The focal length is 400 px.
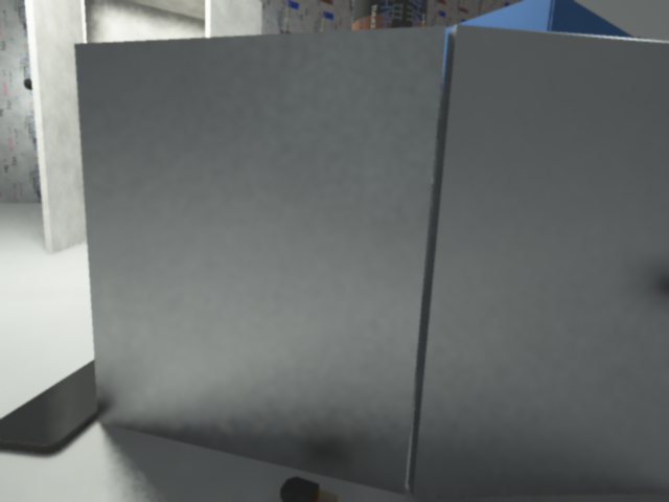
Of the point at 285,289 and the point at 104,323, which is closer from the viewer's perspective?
the point at 285,289

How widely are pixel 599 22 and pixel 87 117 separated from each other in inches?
33.72

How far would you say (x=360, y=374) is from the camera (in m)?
0.29

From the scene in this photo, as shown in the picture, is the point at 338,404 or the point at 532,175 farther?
the point at 338,404

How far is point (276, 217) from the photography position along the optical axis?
284 mm

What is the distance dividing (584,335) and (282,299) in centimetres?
21.3

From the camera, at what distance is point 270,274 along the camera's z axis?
0.29 m

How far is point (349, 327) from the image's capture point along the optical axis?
11.13 inches

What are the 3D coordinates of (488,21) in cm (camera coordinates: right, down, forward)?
(28.5, -42.4, 73.3)

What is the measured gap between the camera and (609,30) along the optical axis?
2.472 ft

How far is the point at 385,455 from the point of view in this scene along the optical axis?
29.2 cm

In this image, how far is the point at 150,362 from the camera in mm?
334

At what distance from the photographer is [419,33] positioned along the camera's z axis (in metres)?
0.24

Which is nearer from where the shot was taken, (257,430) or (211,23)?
(257,430)

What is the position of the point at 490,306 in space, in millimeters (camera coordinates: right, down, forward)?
(104, 37, 264)

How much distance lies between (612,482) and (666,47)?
11.94 inches

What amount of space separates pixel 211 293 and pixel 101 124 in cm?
15.6
